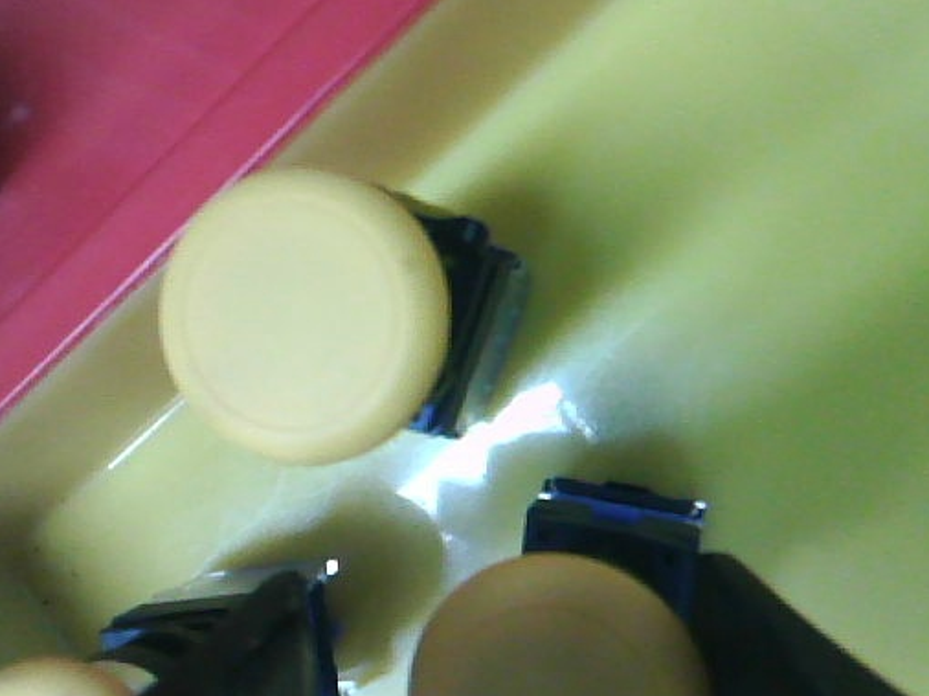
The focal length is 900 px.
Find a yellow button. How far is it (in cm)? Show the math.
Pixel: (303, 302)
Opposite edges: (168, 271), (443, 362)
Apparent size = sqrt((443 - 168)^2 + (362 - 271)^2) = 290 px
Real size ≈ 3.8 cm
Depth = focal length * real size / apparent size = 900 * 3.8 / 290 = 11.8 cm
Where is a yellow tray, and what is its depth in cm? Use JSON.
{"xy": [788, 191], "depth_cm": 17.5}
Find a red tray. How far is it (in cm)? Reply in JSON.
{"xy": [107, 94], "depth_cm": 20.4}
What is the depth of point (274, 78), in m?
0.164
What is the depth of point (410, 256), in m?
0.113
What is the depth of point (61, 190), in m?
0.206
